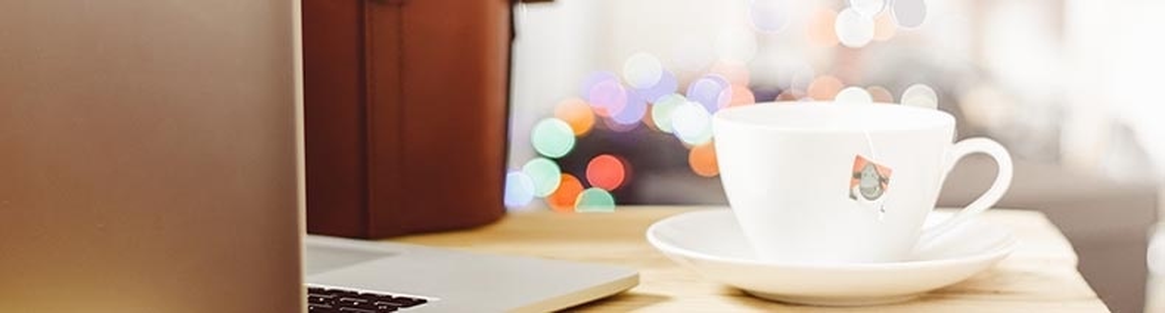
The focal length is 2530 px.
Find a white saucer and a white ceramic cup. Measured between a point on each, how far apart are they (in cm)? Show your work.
White saucer: pixel (825, 281), depth ≈ 100.5 cm
White ceramic cup: pixel (828, 182), depth ≈ 102.2 cm
Gap in the image plane ≈ 3.9 cm
Depth gap = 102.2 − 100.5 = 1.7 cm
Distance = √(gap in the image plane² + depth gap²) = √(3.9² + 1.7²) = 4.3 cm
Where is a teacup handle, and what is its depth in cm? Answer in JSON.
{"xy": [987, 195], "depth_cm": 109.2}
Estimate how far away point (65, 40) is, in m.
0.80
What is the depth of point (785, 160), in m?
1.02
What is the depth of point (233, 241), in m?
0.85
